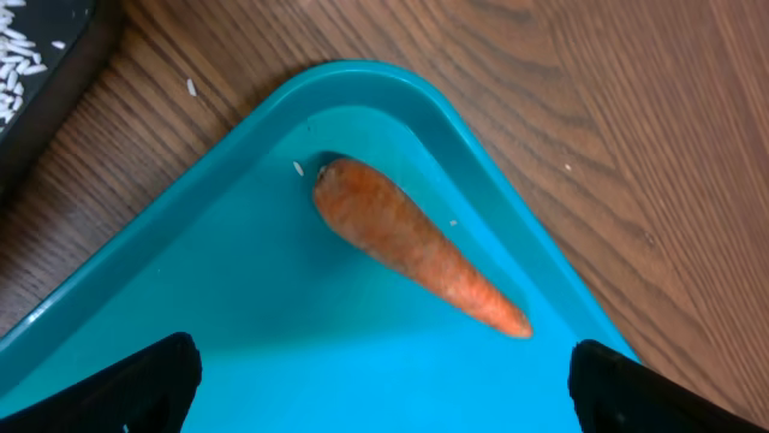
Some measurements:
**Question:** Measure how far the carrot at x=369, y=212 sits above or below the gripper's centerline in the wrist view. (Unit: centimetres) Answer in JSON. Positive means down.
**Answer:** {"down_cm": -1.2}

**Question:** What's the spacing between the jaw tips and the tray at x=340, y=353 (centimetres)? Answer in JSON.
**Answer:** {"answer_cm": 9.3}

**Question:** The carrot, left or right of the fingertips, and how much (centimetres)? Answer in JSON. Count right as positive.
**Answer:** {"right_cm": -0.5}

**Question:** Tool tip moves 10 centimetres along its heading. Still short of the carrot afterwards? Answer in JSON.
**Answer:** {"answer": false}

